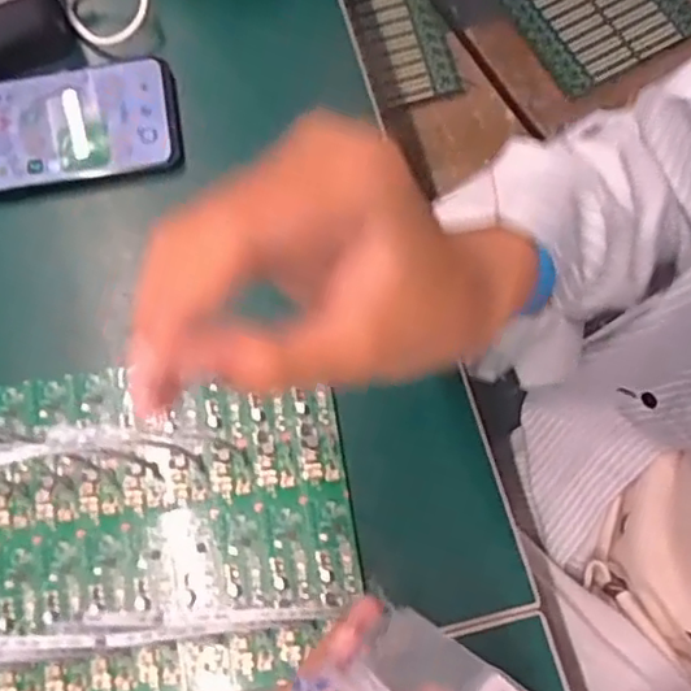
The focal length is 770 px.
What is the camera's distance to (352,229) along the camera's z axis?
20.1cm

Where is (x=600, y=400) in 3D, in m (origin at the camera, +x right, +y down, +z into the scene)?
(0.154, 0.035, 0.476)

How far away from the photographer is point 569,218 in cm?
28.7

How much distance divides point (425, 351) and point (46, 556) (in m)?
0.23

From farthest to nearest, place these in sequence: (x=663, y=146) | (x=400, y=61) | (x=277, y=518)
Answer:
(x=400, y=61) → (x=277, y=518) → (x=663, y=146)

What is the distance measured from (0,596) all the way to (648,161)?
348 mm

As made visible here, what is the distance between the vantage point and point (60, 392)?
1.285ft

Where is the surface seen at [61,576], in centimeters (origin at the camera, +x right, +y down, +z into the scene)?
(-13.8, 11.2, 35.6)

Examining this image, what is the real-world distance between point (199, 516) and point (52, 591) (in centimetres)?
7.9

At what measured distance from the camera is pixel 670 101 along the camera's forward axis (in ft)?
1.05

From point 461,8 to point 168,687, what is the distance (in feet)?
2.82

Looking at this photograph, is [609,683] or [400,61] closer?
[609,683]

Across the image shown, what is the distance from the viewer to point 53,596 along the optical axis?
1.152 ft

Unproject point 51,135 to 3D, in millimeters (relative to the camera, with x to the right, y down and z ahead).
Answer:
(-165, -115, 443)

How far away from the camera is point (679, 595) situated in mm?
442

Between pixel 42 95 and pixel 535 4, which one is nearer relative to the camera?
pixel 42 95

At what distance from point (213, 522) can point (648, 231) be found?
0.23 meters

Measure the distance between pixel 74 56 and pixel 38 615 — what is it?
322 mm

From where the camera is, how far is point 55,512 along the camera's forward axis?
367mm

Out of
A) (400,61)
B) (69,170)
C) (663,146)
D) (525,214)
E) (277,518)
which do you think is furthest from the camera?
(400,61)

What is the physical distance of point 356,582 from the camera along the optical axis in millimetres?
355

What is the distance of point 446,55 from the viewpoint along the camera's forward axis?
2.942ft

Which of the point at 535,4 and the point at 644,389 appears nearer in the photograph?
the point at 644,389
